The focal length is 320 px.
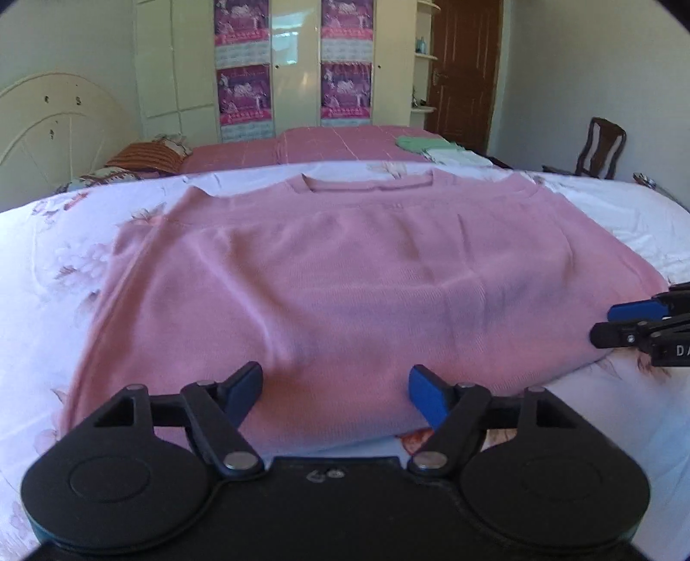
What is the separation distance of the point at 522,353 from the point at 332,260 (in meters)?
0.14

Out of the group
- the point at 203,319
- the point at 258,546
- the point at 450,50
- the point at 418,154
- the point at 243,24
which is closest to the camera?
the point at 258,546

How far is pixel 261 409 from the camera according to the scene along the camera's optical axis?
14.2 centimetres

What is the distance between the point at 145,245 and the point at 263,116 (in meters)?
2.19

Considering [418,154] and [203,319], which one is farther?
[418,154]

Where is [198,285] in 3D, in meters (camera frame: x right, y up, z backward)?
(-0.095, 0.006, -0.207)

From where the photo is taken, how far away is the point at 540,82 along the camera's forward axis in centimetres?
204.4

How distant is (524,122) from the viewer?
243.7 cm

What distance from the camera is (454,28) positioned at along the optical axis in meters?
2.08

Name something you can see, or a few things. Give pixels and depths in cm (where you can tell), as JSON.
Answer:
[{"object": "pink sweater", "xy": [345, 268], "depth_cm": 21.6}, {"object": "wardrobe", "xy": [293, 64], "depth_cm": 181.5}, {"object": "brown door", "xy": [465, 74], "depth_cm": 241.1}, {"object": "floral bedsheet", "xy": [51, 281]}, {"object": "chair", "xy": [604, 147]}]

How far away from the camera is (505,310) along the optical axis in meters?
0.20

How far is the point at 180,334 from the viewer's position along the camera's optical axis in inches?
6.84

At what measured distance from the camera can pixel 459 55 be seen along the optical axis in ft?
7.47

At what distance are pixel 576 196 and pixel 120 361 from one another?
0.59 m

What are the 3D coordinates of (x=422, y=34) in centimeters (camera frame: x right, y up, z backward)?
(74.7, 227.7, -207.7)

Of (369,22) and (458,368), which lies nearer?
(458,368)

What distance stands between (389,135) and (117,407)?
5.846 ft

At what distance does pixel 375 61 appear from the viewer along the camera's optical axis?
1.90 meters
